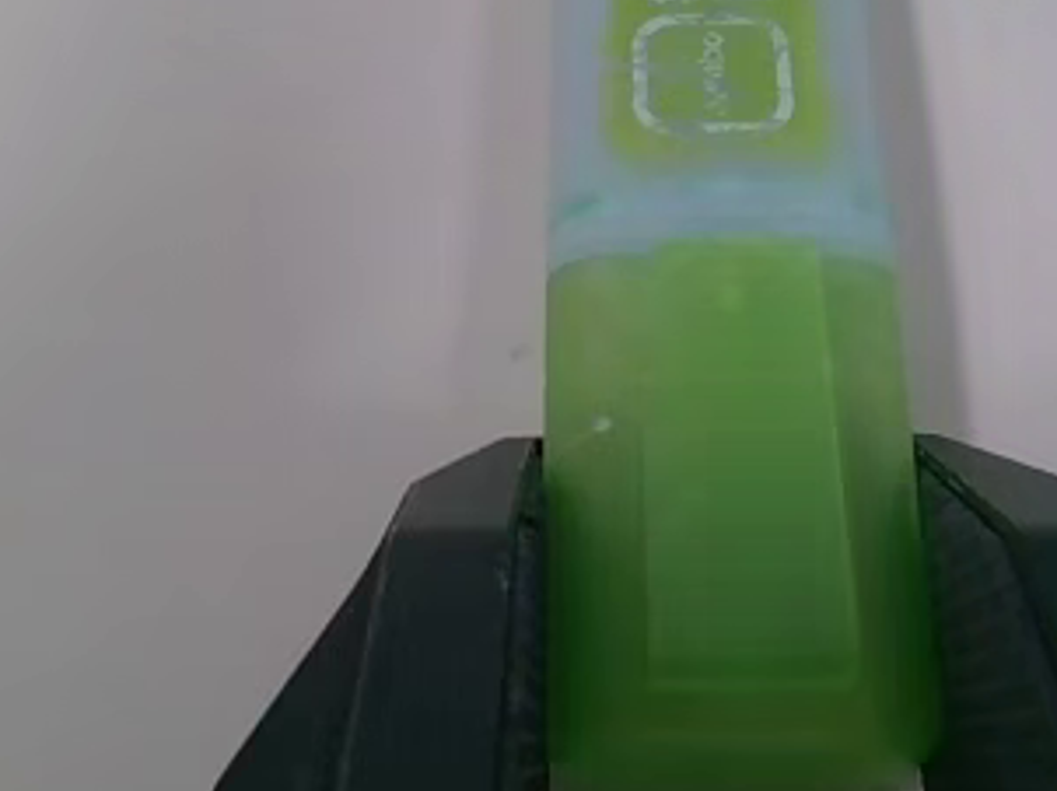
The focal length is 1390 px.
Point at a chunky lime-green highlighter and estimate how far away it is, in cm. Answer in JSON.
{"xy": [736, 589], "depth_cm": 8.1}
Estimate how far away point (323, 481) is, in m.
0.107
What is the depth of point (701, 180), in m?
0.094
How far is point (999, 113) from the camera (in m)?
0.123
